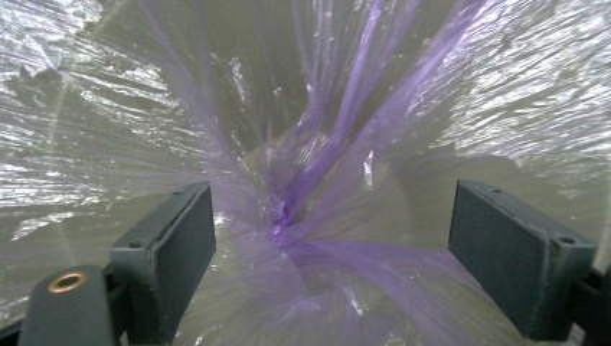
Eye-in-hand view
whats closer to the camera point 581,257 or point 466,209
Point 581,257
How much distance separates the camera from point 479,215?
3.1 in
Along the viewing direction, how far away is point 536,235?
2.4 in
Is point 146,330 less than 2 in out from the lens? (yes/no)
No
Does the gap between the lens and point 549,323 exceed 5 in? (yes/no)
No
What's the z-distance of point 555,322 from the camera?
2.4 in
